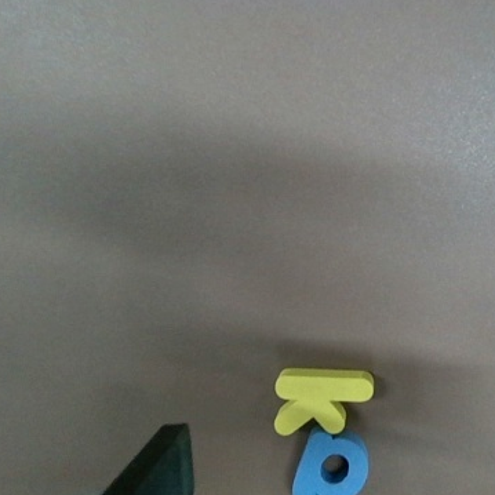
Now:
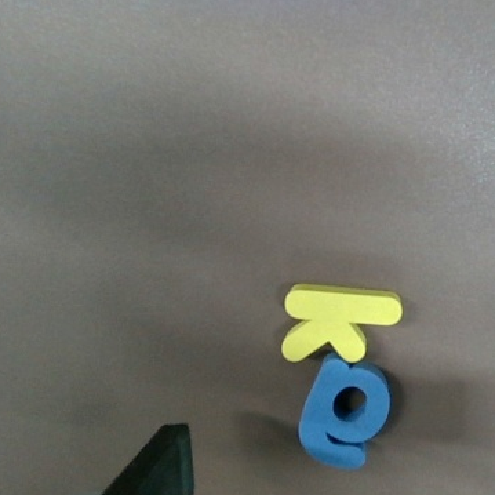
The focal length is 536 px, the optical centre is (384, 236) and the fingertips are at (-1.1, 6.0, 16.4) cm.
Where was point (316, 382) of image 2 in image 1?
[305, 453]
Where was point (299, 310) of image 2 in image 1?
[287, 393]
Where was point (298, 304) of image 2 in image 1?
[286, 387]
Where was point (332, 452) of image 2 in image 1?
out of view
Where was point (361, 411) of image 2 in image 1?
[344, 474]
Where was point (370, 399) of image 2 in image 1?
[351, 464]
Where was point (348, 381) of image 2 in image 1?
[332, 449]
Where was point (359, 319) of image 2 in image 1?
[338, 397]
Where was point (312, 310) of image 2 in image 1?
[298, 392]
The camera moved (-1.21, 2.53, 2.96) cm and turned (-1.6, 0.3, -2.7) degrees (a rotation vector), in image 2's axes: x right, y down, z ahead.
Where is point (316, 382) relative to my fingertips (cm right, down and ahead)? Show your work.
Match in image 1: (305, 453)
Lens distortion: small
With the camera's turn undone = (305, 453) rotated by (1.6, -0.3, 2.7) degrees = (293, 432)
Parallax in y = 432 - 382 = 50 px
Pixels from centre = 432 - 236 = 196 px
Depth = (focal length * move down - pixels from centre * move ahead) / parallax = (536 * 2.53 - 196 * 2.96) / 50 = (1356.08 - 580.16) / 50 = 775.92 / 50 = 15.5 cm
Right of the camera = (x - centre x) * depth / focal length = (316 - 384) * 15.5 / 536 = -2.0 cm
Down from the camera = (y - centre y) * depth / focal length = (382 - 236) * 15.5 / 536 = 4.2 cm
Offset = (right, down, depth) - fingertips = (-2.0, 4.2, 15.5) - (-1.1, 6.0, 16.4) = (-0.9, -1.8, -0.9) cm
Would closing now pinch that exact spot? maybe
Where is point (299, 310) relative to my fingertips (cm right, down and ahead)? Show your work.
Match in image 1: (287, 393)
Lens distortion: small
With the camera's turn undone = (287, 393) rotated by (1.6, -0.3, 2.7) degrees = (278, 372)
Parallax in y = 372 - 310 = 62 px
Pixels from centre = 372 - 236 = 136 px
Depth = (focal length * move down - pixels from centre * move ahead) / parallax = (536 * 2.53 - 136 * 2.96) / 62 = (1356.08 - 402.56) / 62 = 953.52 / 62 = 15.4 cm
Right of the camera = (x - centre x) * depth / focal length = (299 - 384) * 15.4 / 536 = -2.4 cm
Down from the camera = (y - centre y) * depth / focal length = (310 - 236) * 15.4 / 536 = 2.1 cm
Offset = (right, down, depth) - fingertips = (-2.4, 2.1, 15.4) - (-1.1, 6.0, 16.4) = (-1.3, -3.9, -1.0) cm
Would closing now pinch that exact spot? no
